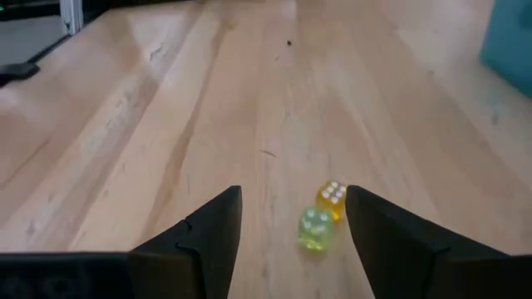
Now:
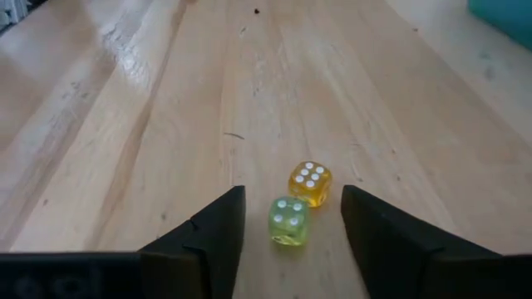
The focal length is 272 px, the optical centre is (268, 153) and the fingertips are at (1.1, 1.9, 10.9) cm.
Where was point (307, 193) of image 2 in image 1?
[332, 206]
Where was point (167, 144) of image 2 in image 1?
[209, 155]
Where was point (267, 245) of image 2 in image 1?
[294, 248]
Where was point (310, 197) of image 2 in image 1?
[334, 210]
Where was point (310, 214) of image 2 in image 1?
[332, 225]
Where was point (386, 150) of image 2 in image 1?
[400, 178]
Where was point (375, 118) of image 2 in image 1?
[392, 150]
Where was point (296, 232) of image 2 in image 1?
[318, 237]
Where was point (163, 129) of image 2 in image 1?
[206, 142]
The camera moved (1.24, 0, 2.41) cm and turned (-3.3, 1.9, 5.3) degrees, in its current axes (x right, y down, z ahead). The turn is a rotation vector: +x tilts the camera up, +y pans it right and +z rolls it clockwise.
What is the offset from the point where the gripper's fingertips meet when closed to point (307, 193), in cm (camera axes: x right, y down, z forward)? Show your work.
Same point in image 1: (332, 206)
Lens distortion: small
With the camera's turn undone = (332, 206) rotated by (3.3, -1.9, -5.3) degrees = (326, 184)
Shift in x = 326 - 307 = 19 px
Pixels from centre = 326 - 268 = 58 px
Depth = (focal length * move right - pixels from centre * move ahead) / shift = (272 * 1.24 - 58 * 2.41) / 19 = (337.28 - 139.78) / 19 = 197.5 / 19 = 10.4 cm
Right of the camera = (x - centre x) * depth / focal length = (307 - 268) * 10.4 / 272 = 1.5 cm
Down from the camera = (y - centre y) * depth / focal length = (193 - 153) * 10.4 / 272 = 1.5 cm
Offset = (right, down, depth) - fingertips = (1.5, 1.5, 10.4) - (1.1, 1.9, 10.9) = (0.4, -0.4, -0.5) cm
Would closing now pinch that exact spot? yes
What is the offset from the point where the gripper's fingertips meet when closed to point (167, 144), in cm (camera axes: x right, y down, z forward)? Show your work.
Same point in image 1: (209, 155)
Lens distortion: small
With the camera's turn undone = (209, 155) rotated by (3.3, -1.9, -5.3) degrees = (199, 145)
Shift in x = 199 - 167 = 32 px
Pixels from centre = 199 - 268 = -69 px
Depth = (focal length * move right - pixels from centre * move ahead) / shift = (272 * 1.24 - (-69) * 2.41) / 32 = (337.28 - (-166.29)) / 32 = 503.57 / 32 = 15.7 cm
Right of the camera = (x - centre x) * depth / focal length = (167 - 268) * 15.7 / 272 = -5.8 cm
Down from the camera = (y - centre y) * depth / focal length = (144 - 153) * 15.7 / 272 = -0.5 cm
Offset = (right, down, depth) - fingertips = (-5.8, -0.5, 15.7) - (1.1, 1.9, 10.9) = (-6.9, -2.4, 4.8) cm
Would closing now pinch that exact spot? no
